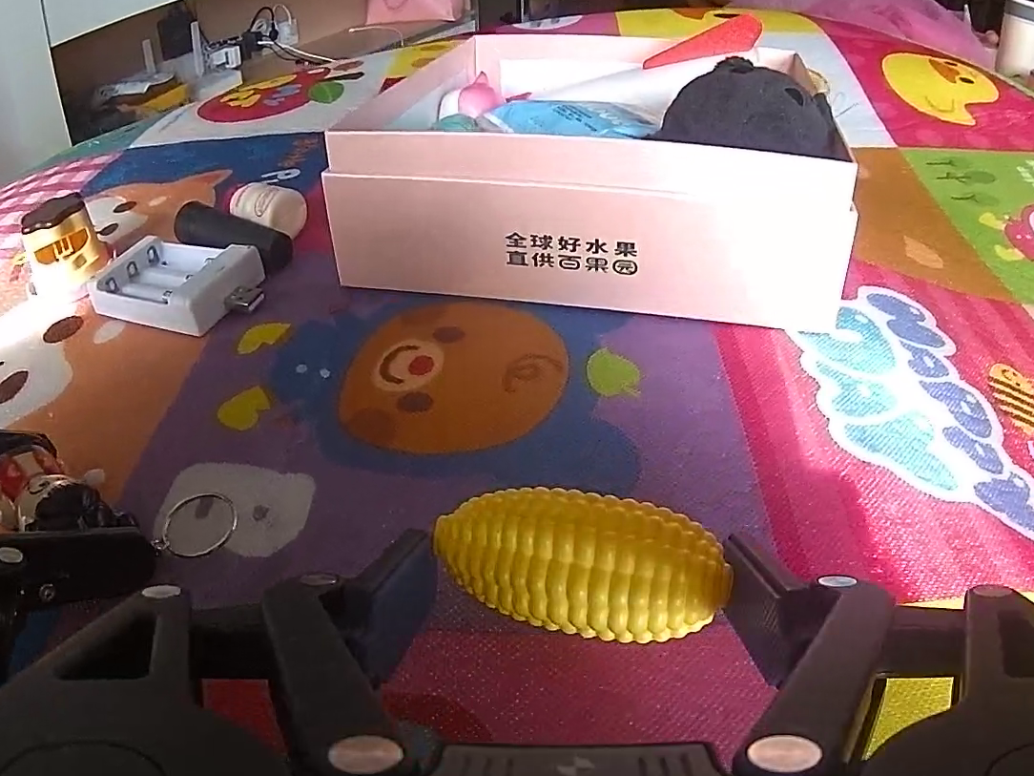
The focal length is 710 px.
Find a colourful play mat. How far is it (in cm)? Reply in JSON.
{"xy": [947, 403], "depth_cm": 24.4}
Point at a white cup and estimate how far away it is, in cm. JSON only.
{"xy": [1023, 35], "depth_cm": 72.8}
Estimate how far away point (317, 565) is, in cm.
17.7
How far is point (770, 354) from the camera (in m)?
0.248
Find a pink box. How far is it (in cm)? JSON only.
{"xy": [594, 250], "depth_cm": 25.3}
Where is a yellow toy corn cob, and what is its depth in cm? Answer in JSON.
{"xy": [580, 565], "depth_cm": 11.7}
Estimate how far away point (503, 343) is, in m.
0.256
